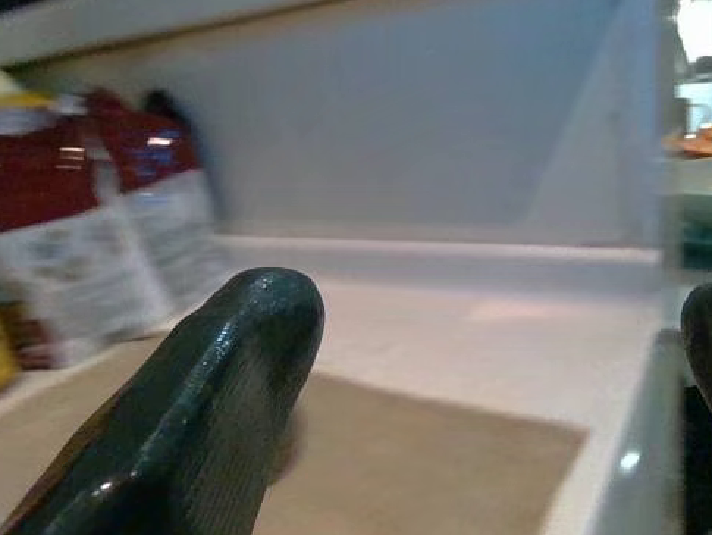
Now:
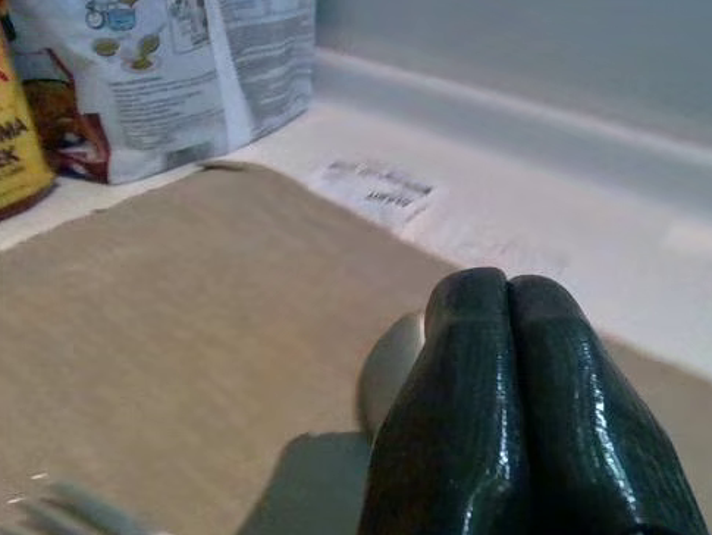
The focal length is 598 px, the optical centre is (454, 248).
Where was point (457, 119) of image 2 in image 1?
[323, 265]
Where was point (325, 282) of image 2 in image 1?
hidden
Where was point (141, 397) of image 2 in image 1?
hidden
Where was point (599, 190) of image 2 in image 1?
[426, 293]
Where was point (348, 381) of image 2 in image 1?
hidden
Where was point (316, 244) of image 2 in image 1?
hidden
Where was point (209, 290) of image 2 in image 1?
hidden
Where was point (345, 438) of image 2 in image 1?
hidden
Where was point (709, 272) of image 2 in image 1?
[493, 334]
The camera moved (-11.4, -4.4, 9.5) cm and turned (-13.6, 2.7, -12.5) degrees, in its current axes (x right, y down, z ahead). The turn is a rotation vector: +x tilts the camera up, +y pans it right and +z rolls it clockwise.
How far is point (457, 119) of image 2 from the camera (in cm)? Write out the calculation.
In image 1: (323, 265)
Lens distortion: small
Without the rotation = (323, 265) rotated by (13.6, -2.7, 12.5) degrees = (304, 88)
Parallax in x = 304 - 457 = -153 px
Pixels from centre = 304 - 454 = -150 px
Depth = (focal length * move right - pixels from centre * move ahead) / parallax = (598 * (-11.4) - (-150) * 9.5) / (-153) = (-6817.2 - (-1425)) / (-153) = -5392.2 / (-153) = 35.2 cm
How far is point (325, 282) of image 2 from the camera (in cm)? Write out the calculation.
In image 1: hidden, so can't triangulate
Estimated depth ~ 24.0 cm
